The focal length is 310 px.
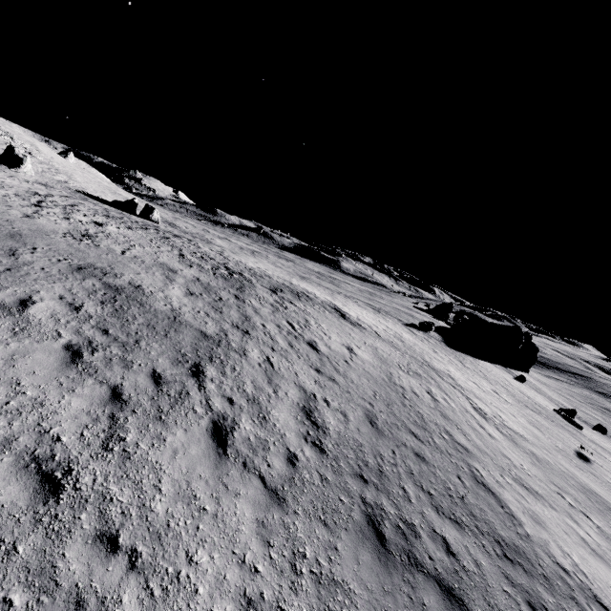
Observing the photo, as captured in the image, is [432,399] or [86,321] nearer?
[86,321]

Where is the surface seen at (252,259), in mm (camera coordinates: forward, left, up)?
(46375, 8043, 7029)

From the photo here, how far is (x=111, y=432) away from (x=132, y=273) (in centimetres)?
934

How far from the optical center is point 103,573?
13.8 ft

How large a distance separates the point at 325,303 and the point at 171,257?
44.1 feet

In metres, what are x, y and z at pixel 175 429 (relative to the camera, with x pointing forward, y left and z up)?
(6.84, 2.92, -2.77)

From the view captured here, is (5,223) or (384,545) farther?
(5,223)

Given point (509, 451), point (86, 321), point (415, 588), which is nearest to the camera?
point (415, 588)

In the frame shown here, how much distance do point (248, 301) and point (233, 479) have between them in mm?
11716

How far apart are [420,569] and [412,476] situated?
274cm

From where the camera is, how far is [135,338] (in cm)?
914

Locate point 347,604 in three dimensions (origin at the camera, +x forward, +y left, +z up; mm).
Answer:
(5363, -729, -5254)

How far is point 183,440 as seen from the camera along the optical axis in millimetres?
6691

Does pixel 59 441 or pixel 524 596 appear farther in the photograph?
pixel 524 596

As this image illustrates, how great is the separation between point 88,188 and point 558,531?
195 feet

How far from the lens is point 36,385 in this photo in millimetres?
6238

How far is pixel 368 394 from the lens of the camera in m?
12.7

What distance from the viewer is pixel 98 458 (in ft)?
18.2

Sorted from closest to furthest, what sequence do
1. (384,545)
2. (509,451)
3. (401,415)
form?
(384,545), (401,415), (509,451)

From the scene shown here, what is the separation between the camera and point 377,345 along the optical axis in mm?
20828

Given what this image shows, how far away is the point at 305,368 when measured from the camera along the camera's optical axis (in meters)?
12.4

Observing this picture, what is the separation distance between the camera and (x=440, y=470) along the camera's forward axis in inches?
396

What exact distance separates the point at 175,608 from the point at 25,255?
12.0 m
